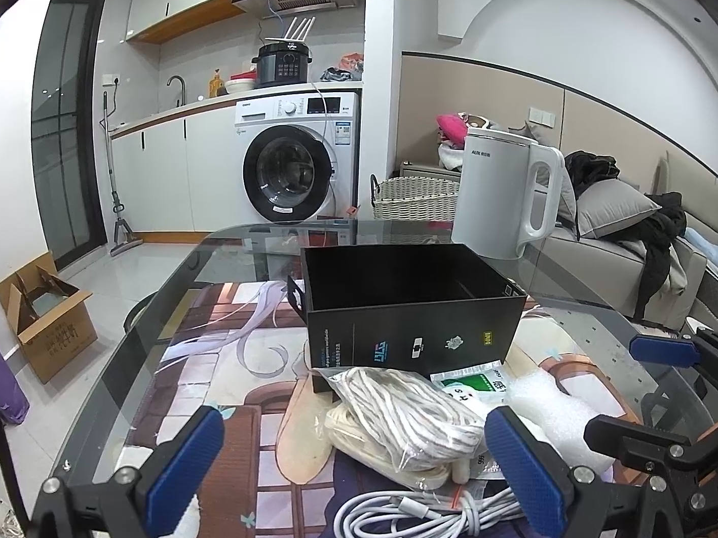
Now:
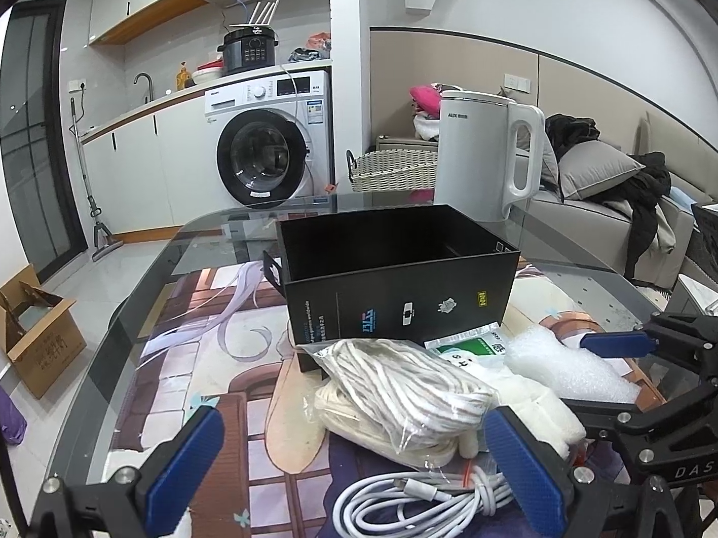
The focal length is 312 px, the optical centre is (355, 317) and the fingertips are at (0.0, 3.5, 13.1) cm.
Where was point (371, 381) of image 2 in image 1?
[378, 407]
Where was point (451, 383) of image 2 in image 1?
[450, 415]
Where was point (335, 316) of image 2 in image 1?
[350, 345]
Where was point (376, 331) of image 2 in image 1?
[387, 361]
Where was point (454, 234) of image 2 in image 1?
[466, 274]
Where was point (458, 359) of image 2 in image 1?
[460, 394]
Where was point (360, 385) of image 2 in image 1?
[368, 410]
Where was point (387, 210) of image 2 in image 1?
[406, 246]
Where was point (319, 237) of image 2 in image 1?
[340, 269]
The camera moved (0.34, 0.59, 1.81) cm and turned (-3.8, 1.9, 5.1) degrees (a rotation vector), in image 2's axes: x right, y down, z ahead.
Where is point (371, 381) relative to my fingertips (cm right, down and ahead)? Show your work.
Match in image 1: (378, 407)
Lens distortion: small
Corrected for the turn = (378, 407) rotated by (3.8, -1.9, -5.1) degrees = (374, 383)
Disparity in x = 374 - 371 = 3 px, too small to triangulate
Depth ~ 14.8 cm
Right of the camera = (x - centre x) * depth / focal length = (371 - 355) * 14.8 / 312 = 0.8 cm
Down from the camera = (y - centre y) * depth / focal length = (381 - 317) * 14.8 / 312 = 3.0 cm
From the fingertips = (right, down, depth) - fingertips = (0.8, 3.0, 14.8) - (0.0, 3.5, 13.1) = (0.8, -0.5, 1.7) cm
If I closed now, would that point be between the fingertips? no
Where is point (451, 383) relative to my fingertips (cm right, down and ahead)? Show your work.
Match in image 1: (450, 415)
Lens distortion: small
Corrected for the turn = (450, 415) rotated by (3.8, -1.9, -5.1) degrees = (444, 384)
Disparity in x = 444 - 451 = -7 px, too small to triangulate
Depth ~ 14.5 cm
Right of the camera ~ 4.7 cm
Down from the camera ~ 3.2 cm
From the fingertips = (right, down, depth) - fingertips = (4.7, 3.2, 14.5) - (0.0, 3.5, 13.1) = (4.7, -0.3, 1.4) cm
If I closed now, would that point be between the fingertips? maybe
